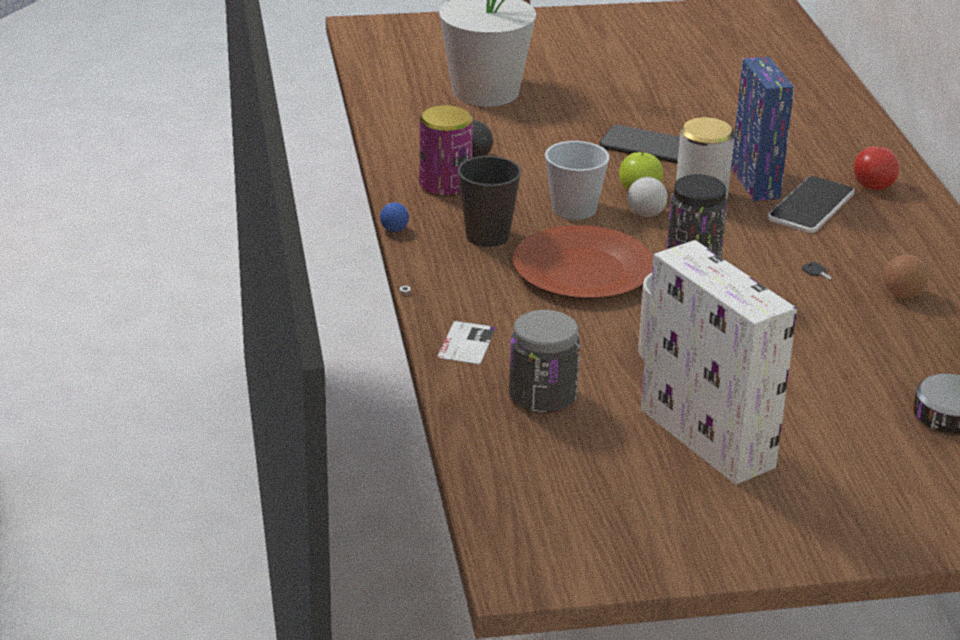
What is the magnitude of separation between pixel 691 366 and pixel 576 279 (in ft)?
1.270

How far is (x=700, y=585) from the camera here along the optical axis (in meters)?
1.946

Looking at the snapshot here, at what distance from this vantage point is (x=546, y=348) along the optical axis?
7.060 feet

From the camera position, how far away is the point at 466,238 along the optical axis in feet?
8.359

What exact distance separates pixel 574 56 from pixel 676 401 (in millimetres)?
1059

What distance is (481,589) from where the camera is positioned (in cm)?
193.3

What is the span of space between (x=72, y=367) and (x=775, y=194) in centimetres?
145.6

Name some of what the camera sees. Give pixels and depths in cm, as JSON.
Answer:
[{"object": "ball", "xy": [906, 276], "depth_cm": 240.5}, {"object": "can", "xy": [443, 148], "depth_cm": 260.2}]

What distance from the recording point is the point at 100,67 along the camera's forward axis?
15.059 feet

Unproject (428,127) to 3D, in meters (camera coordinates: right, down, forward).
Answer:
(-0.071, -0.266, 2.595)

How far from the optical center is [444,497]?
2.074 meters

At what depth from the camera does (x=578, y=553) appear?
1986 millimetres

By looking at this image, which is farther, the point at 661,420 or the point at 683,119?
the point at 683,119

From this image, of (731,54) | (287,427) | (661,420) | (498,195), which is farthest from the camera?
(731,54)

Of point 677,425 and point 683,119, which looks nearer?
point 677,425

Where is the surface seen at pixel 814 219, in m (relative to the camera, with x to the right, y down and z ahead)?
(0.463, -0.139, 2.598)

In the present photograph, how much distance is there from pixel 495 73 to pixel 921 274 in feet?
2.537

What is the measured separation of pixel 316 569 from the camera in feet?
5.953
